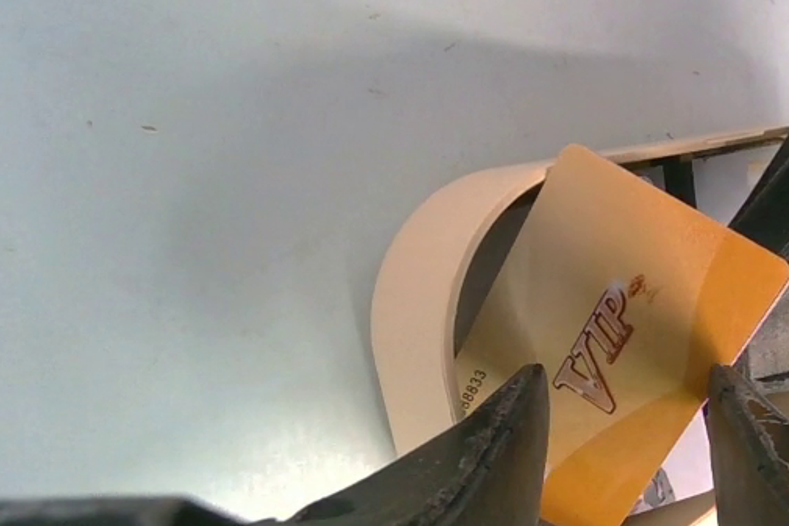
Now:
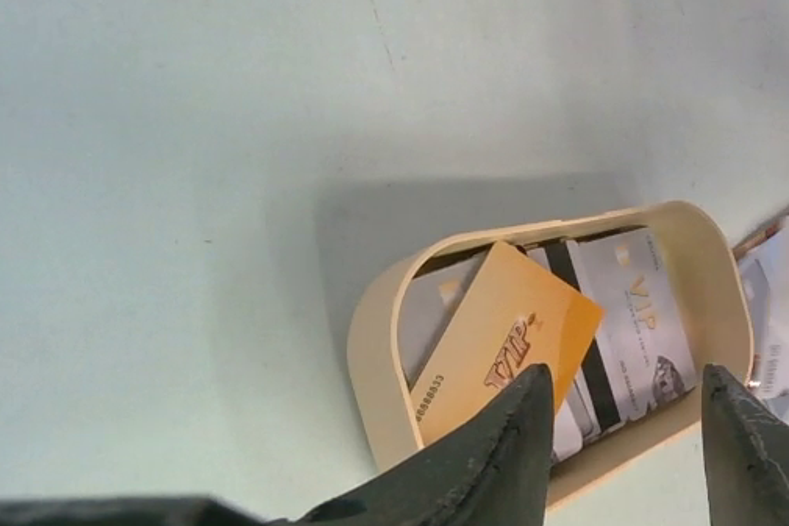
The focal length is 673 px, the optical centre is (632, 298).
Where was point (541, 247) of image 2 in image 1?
[656, 165]
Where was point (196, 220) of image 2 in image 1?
[125, 89]
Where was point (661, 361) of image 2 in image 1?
hidden
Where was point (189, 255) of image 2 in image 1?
[115, 150]
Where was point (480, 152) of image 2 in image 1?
[584, 5]
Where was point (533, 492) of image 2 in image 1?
on the gripper
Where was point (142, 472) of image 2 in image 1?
hidden
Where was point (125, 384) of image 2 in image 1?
[1, 372]
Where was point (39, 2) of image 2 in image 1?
out of view
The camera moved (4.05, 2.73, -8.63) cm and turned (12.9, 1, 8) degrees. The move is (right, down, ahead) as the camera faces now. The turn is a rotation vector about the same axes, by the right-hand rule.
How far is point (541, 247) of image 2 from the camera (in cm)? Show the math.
Match in image 1: (656, 165)
Lens distortion: small
Corrected for the turn = (656, 165) rotated by (-12.9, -1, -8) degrees = (636, 317)
Disparity in x = 636 − 541 = 95 px
Pixels from centre = 636 − 632 = 4 px
Depth = (focal length × move right − pixels from centre × move ahead) ÷ disparity = (673 × 4.05 − 4 × (-8.63)) ÷ 95 = (2725.65 − (-34.52)) ÷ 95 = 2760.17 ÷ 95 = 29.1 cm
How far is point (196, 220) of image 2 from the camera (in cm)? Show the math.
Match in image 1: (125, 89)
Lens distortion: small
Corrected for the turn = (125, 89) rotated by (-12.9, -1, -8) degrees = (109, 316)
Disparity in y = 316 − 220 = 96 px
Pixels from centre = 316 − 298 = 18 px
Depth = (focal length × move down − pixels from centre × move ahead) ÷ disparity = (673 × 2.73 − 18 × (-8.63)) ÷ 96 = (1837.29 − (-155.34)) ÷ 96 = 1992.63 ÷ 96 = 20.8 cm
